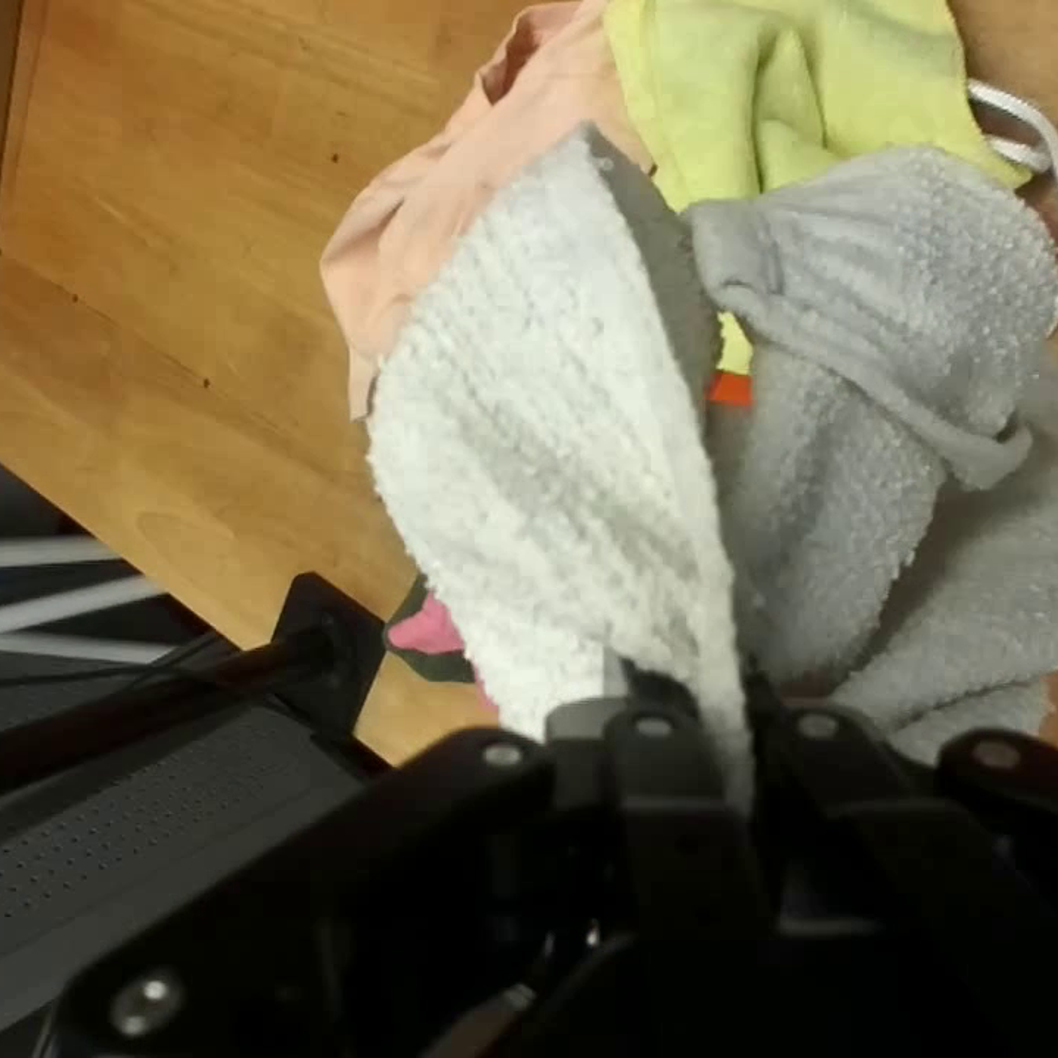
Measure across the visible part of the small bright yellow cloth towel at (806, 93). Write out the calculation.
Actual size: about 13.4 cm
Edge pixels: (628, 106), (965, 82)
Size in the image = sqrt((965 - 628)^2 + (106 - 82)^2) = 338 px
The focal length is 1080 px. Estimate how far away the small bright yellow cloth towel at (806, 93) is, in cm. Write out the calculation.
Depth = focal length * actual size / size in the image = 1080 * 13.4 / 338 = 42.8 cm
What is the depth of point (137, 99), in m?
0.701
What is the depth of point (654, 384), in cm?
15.4
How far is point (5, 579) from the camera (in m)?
1.420
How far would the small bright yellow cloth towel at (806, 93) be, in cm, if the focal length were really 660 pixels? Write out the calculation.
Depth = focal length * actual size / size in the image = 660 * 13.4 / 338 = 26.2 cm
